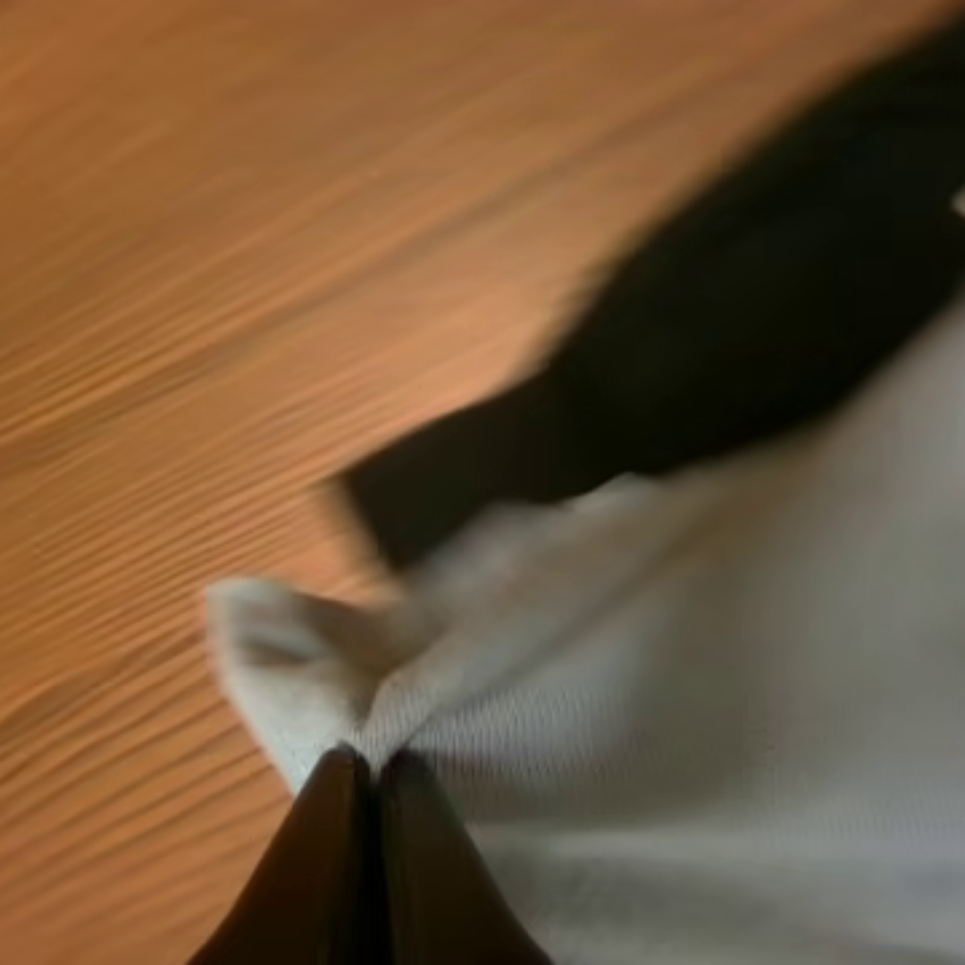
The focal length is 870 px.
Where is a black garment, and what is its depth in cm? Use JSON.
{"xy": [773, 293], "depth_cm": 25.9}
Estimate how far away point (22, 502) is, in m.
0.34
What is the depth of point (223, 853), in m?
0.32
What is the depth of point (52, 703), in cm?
34.0
